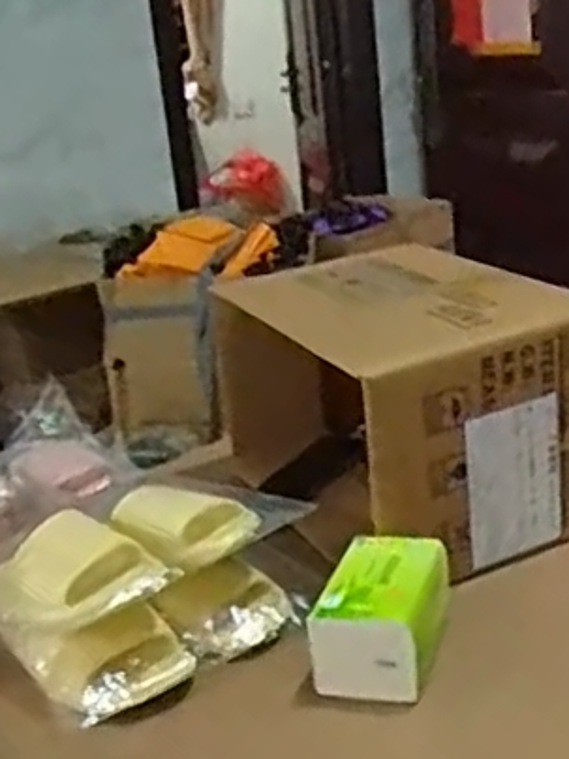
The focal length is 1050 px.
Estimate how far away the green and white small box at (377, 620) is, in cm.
92.5
